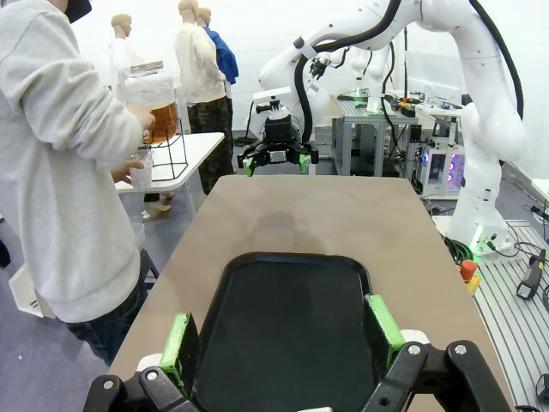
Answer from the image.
Q1. Between the point at x=408, y=101 and the white side table at pixel x=202, y=146, how far is it?
A1. 80 inches or so.

Q2. What is the distance between the camera and the point at x=257, y=51?
A2. Maybe 149 inches.

Q3. Which has the larger distance to the camera, the point at x=408, y=101 or the white side table at pixel x=202, y=146?
A3. The point at x=408, y=101 is further.

